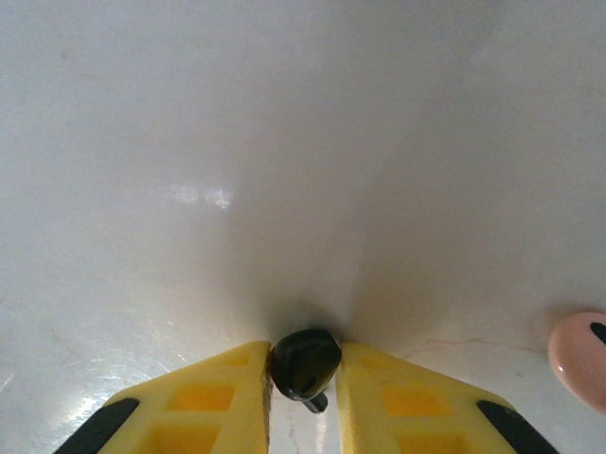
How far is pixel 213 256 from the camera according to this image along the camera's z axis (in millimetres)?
79

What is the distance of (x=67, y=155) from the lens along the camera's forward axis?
0.070m

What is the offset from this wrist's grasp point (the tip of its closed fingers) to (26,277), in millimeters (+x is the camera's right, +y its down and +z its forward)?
(-72, -21, 1)

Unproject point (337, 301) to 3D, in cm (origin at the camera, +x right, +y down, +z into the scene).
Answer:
(0.8, 1.6, 8.0)

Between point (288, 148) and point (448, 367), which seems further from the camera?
point (448, 367)

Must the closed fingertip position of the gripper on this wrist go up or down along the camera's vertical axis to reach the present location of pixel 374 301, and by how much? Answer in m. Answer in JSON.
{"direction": "up", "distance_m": 0.018}

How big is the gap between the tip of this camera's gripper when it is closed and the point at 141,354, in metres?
0.050

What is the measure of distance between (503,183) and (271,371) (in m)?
0.061

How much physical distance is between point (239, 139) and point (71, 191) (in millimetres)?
40

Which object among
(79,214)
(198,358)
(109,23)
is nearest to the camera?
(109,23)

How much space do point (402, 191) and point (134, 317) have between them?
0.249 ft

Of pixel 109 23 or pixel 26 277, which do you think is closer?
pixel 109 23

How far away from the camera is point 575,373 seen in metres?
0.066

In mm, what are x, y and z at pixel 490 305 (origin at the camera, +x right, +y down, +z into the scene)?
(38, 16, 74)

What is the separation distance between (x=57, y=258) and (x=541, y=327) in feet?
0.358

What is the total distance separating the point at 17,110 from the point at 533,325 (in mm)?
107

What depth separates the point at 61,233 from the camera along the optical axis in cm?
8.3

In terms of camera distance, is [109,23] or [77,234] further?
[77,234]

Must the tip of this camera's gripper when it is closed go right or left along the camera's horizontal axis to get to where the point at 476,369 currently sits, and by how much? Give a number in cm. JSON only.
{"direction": "right", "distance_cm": 3.9}

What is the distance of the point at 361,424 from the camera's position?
5.8cm

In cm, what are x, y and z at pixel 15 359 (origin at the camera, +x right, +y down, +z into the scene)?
(-9.6, 4.5, 12.4)

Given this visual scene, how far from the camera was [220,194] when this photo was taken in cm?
6.9

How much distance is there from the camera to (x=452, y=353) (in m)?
0.084

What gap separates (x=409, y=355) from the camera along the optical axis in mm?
87

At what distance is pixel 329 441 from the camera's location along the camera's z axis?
0.118 m

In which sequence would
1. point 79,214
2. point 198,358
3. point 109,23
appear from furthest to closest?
point 198,358 > point 79,214 > point 109,23

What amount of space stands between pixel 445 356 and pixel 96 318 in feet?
0.296
